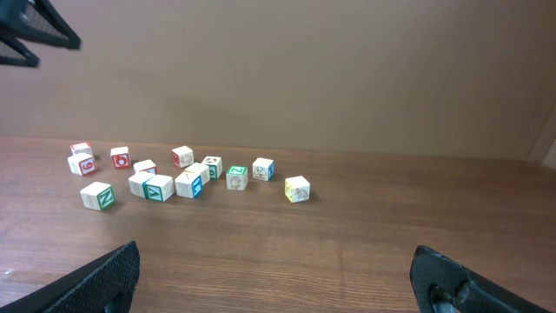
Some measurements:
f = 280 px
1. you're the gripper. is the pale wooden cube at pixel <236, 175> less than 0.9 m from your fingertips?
Yes
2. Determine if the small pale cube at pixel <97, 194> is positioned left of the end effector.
Yes
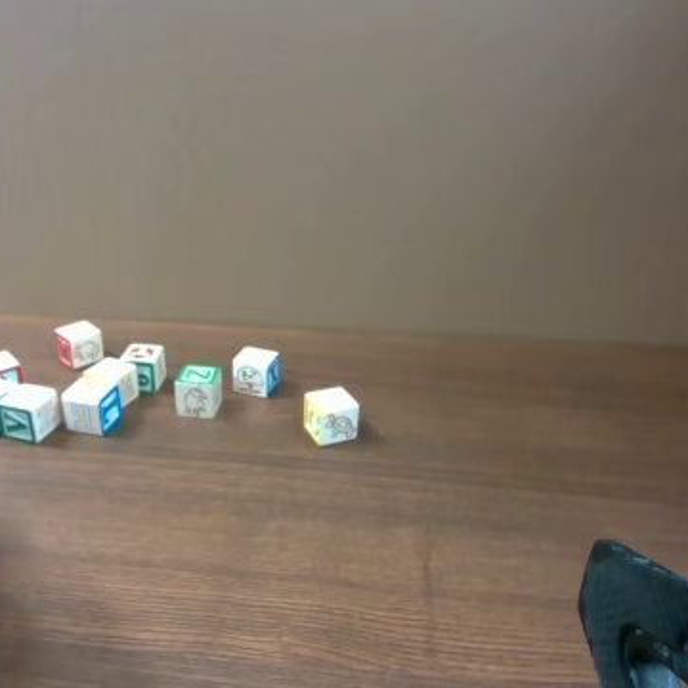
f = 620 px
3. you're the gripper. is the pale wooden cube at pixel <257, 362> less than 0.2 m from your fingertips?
No
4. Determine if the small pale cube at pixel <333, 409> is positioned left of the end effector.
No
